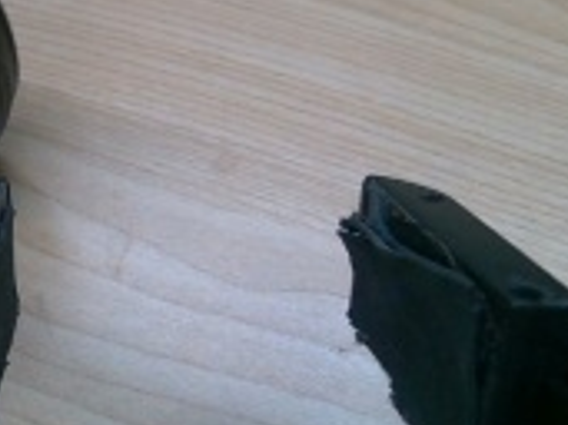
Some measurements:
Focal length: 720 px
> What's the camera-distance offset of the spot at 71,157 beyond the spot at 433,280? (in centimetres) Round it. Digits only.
8
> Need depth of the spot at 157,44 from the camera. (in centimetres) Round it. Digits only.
19
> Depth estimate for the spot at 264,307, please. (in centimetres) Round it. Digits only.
15
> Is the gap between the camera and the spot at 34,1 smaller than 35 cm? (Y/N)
Y.
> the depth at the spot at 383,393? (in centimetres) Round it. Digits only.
14
